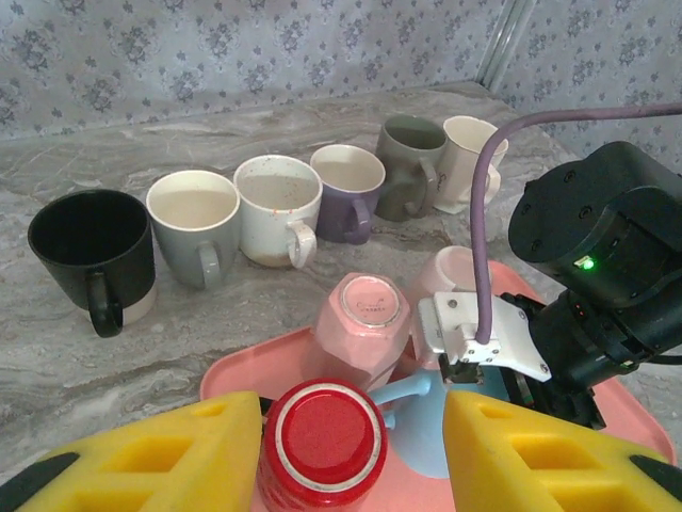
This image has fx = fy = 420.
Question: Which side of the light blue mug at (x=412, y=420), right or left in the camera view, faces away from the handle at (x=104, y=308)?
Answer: right

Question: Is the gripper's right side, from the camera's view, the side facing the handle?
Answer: no

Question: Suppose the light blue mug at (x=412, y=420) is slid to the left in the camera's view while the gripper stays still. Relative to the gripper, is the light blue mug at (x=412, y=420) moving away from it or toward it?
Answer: toward it

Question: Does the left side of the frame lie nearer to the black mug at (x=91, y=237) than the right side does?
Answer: yes

